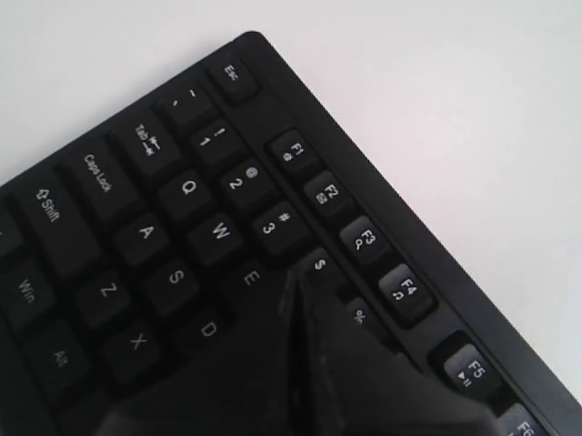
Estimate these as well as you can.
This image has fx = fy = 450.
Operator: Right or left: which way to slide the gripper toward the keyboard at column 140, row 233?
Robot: Left
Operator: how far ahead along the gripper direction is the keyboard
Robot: Around 0.031 meters
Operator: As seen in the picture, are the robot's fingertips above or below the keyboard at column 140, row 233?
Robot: Below
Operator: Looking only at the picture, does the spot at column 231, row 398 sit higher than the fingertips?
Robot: No
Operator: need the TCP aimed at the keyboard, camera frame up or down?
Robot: Up
